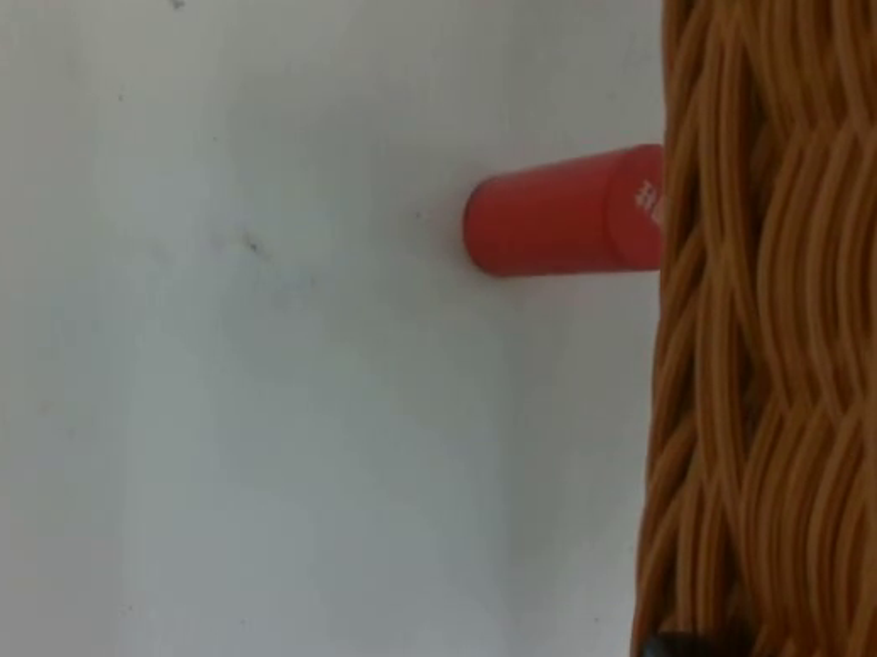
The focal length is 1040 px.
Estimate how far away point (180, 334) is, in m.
0.25
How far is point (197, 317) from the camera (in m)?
0.26
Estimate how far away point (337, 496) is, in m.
0.27
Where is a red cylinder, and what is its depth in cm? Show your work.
Position in the image: (564, 214)
Endpoints: (560, 162), (566, 272)
Apparent span = √((566 - 560)² + (272 - 162)²) = 110 px
Real span ≈ 2.7 cm
Depth = focal length · real span / apparent span = 1040 · 2.7 / 110 = 25.5 cm
